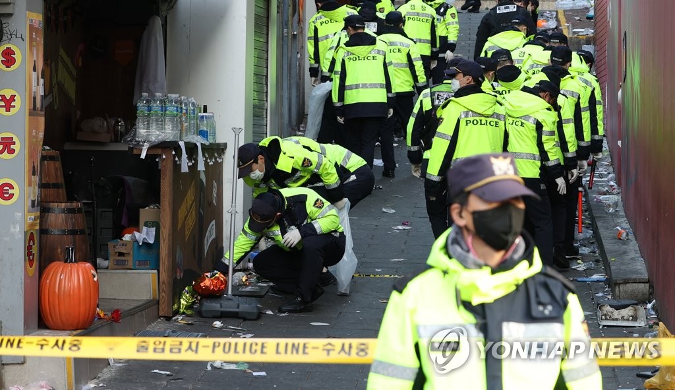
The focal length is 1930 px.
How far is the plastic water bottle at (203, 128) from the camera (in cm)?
1846.9
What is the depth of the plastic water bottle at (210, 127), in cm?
1887.5
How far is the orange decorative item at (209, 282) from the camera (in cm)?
1695.3
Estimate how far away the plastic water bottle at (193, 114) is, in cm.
1784.4
